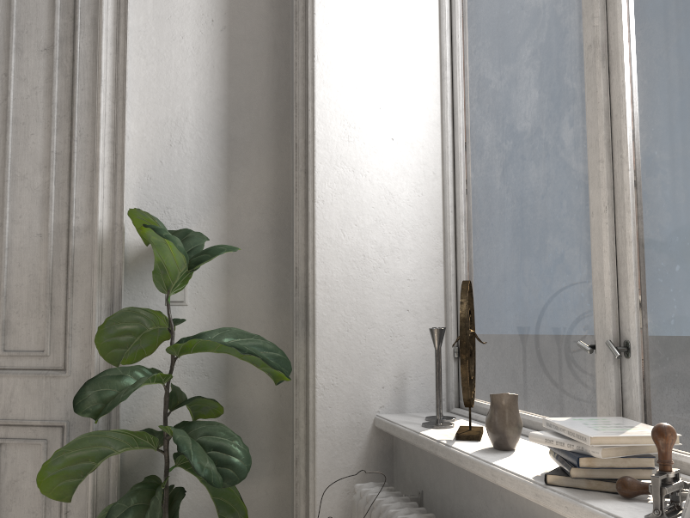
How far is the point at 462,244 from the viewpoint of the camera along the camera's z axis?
8.46 feet

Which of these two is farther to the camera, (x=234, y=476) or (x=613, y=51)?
(x=234, y=476)

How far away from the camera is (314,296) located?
2516mm

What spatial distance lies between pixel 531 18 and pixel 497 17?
22 cm

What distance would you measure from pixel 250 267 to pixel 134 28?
38.7 inches

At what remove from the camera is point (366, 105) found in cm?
260

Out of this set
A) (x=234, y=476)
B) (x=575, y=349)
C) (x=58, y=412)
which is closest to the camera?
(x=575, y=349)

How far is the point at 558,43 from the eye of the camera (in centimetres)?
204

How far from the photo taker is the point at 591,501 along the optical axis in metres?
1.40

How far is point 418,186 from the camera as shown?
8.64 feet

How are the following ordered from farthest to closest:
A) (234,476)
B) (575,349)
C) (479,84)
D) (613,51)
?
1. (479,84)
2. (234,476)
3. (575,349)
4. (613,51)

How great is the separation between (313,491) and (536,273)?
3.31 ft

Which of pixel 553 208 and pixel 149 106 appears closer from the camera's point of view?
pixel 553 208

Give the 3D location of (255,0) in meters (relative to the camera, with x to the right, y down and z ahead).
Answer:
(-0.34, -1.00, 2.90)

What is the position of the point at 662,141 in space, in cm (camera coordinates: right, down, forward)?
(67, -25, 165)

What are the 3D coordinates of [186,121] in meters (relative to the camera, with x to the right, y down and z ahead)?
(-0.59, -0.51, 2.80)

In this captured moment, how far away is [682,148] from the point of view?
1586mm

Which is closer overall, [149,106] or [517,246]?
[517,246]

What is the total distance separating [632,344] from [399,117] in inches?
48.4

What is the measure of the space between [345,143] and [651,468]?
1478mm

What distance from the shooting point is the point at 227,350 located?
7.71ft

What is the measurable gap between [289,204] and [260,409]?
771mm

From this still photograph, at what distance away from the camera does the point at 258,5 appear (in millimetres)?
2902
